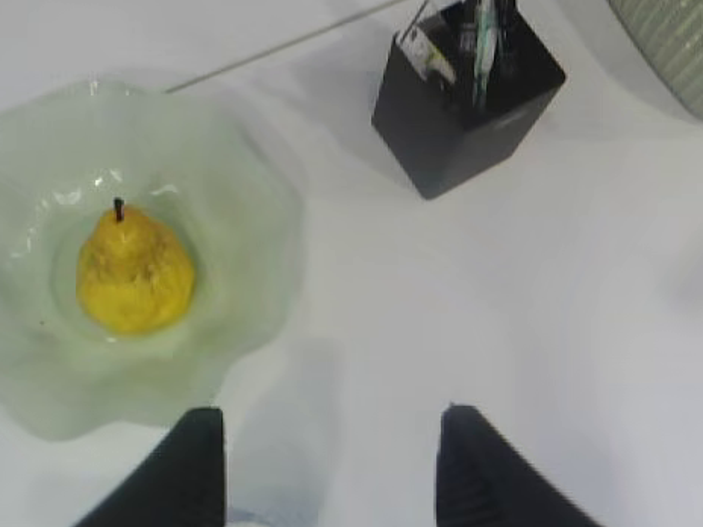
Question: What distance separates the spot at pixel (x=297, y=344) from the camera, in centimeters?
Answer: 47.3 centimeters.

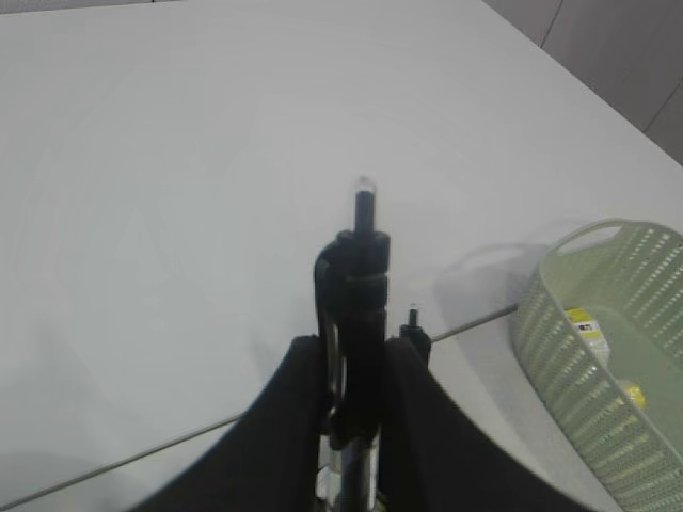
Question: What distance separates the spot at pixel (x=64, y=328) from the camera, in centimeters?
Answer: 38.8 centimeters.

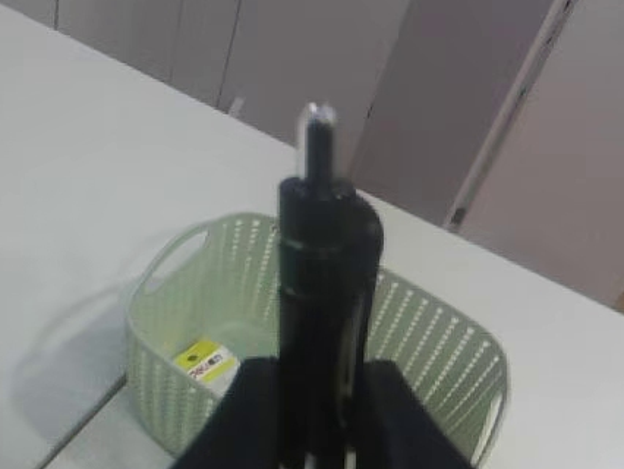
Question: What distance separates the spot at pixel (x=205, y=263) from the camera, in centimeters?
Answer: 48.3 centimeters.

